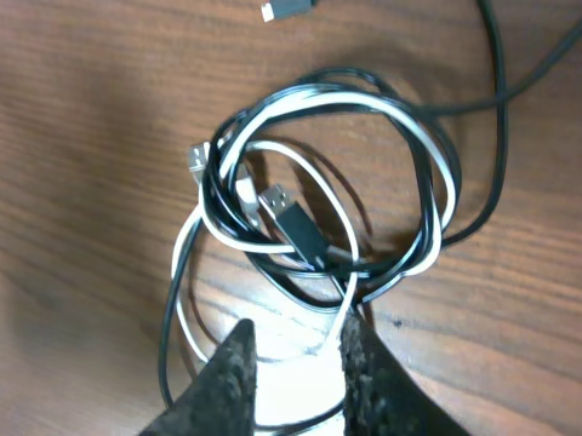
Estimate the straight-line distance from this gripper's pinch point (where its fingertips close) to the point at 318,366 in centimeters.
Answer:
12.4

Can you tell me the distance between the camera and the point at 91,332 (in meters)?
0.248

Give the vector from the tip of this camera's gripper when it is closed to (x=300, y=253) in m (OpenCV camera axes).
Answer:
(0.005, -0.017, 0.097)

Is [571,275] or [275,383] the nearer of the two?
[571,275]

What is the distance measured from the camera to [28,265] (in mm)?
259

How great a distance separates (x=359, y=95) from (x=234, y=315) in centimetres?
13.4

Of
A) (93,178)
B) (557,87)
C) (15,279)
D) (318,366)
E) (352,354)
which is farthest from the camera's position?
(15,279)

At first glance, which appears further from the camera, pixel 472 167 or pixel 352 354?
pixel 472 167

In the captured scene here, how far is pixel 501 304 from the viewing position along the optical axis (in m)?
0.184

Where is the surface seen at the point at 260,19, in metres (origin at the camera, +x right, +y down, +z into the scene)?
(-0.016, -0.105, 0.207)

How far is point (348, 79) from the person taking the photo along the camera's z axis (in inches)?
7.73

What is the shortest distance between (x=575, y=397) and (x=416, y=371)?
2.73 inches

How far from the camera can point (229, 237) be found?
19.7cm

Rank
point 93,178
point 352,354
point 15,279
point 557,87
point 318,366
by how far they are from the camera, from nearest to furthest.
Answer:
point 352,354
point 557,87
point 318,366
point 93,178
point 15,279

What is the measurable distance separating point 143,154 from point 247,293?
0.102 m

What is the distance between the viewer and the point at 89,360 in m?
0.250

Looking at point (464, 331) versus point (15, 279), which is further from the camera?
point (15, 279)

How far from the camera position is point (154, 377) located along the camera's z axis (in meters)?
0.237

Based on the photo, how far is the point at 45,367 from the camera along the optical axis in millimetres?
260

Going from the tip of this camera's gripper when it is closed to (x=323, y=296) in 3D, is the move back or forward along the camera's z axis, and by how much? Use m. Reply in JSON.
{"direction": "forward", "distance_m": 0.111}

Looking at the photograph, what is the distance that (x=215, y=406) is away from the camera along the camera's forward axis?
0.211 ft

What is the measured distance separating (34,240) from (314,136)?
7.74 inches

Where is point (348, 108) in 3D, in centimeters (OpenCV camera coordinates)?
(2.8, -5.3, 19.0)

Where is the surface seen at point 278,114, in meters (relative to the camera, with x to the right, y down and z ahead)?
(-0.006, -0.051, 0.193)

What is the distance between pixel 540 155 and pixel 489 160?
21mm

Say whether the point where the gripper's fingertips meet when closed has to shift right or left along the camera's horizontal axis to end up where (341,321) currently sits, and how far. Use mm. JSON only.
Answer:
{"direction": "right", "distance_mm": 26}

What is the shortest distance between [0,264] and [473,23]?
0.319m
